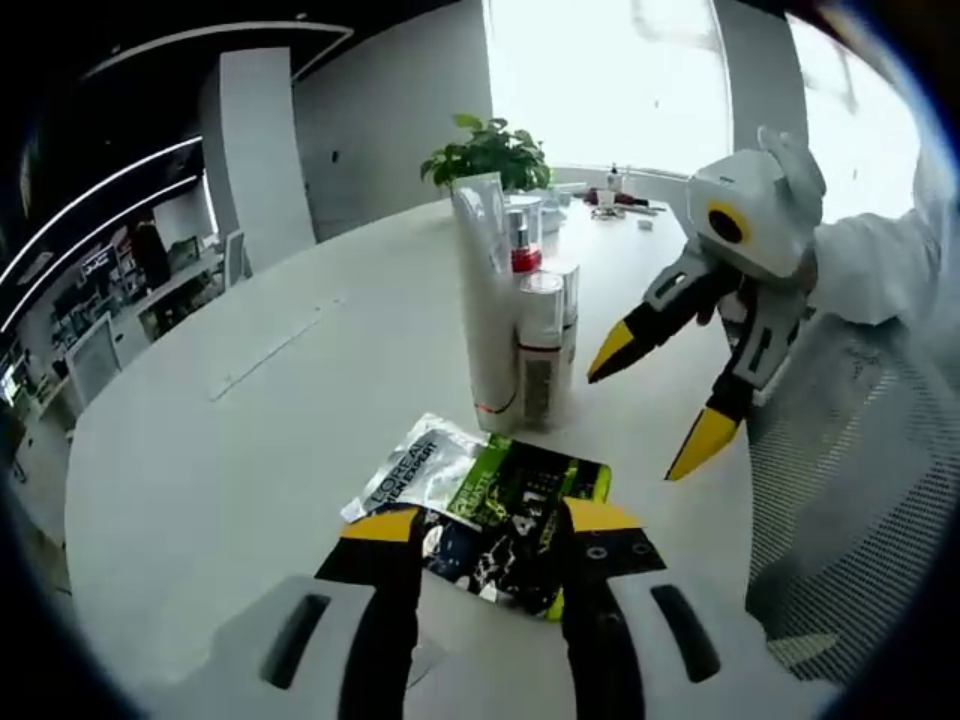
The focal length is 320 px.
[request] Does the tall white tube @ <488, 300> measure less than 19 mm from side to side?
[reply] No.
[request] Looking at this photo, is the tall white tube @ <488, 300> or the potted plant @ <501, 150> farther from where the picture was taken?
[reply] The potted plant.
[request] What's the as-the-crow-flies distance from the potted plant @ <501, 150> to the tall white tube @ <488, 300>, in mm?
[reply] About 823 mm.
